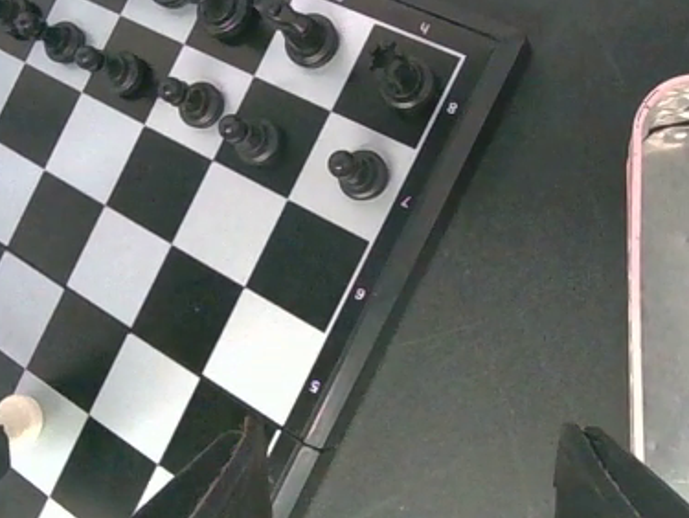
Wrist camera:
Operator: How far off is the board at (144, 254) from whoever took this picture? Roughly is fine. Say it as you would aloud.
Robot: twenty-five centimetres
Operator: What's the depth of point (241, 221) in this frame? Roughly is fine. Say it as you would aloud.
Robot: twenty-four centimetres
Operator: Find which of point (109, 74) and point (651, 298) lies farther from the camera.
Robot: point (109, 74)
Operator: How far off is point (76, 221) from whoever took this picture? Roughly is fine. Say it as you would aloud.
Robot: twenty-six centimetres
Operator: Is the camera more than 50 centimetres away from point (361, 35)? Write 1 for yes and 0 for no.
Robot: 0
Operator: Tell me how far into the scene point (316, 206) sits, measured from the camera. Roughly is fine. Say it as you would aloud.
Robot: twenty-three centimetres
